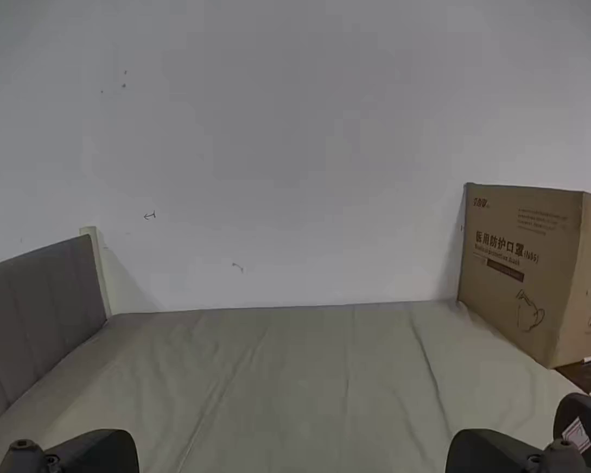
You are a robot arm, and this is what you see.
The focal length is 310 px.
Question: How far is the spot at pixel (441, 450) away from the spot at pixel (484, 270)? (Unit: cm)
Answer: 80.6 centimetres

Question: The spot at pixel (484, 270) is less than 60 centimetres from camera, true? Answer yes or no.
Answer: no

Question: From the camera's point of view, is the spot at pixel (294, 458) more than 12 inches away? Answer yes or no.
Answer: yes

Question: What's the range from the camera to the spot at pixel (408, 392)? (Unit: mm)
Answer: 599 millimetres

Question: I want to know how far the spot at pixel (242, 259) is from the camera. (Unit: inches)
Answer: 45.4 inches

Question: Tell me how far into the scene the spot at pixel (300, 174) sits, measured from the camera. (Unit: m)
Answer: 1.121 metres

